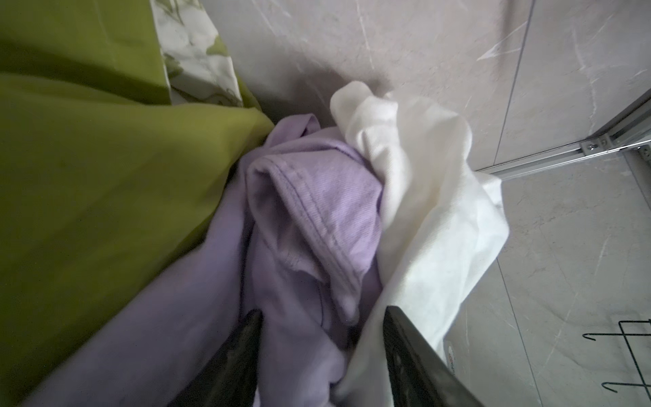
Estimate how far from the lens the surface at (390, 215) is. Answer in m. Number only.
0.116
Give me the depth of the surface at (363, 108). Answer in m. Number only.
0.121
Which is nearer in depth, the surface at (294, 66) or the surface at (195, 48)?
surface at (195, 48)
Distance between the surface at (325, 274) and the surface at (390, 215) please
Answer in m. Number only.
0.045
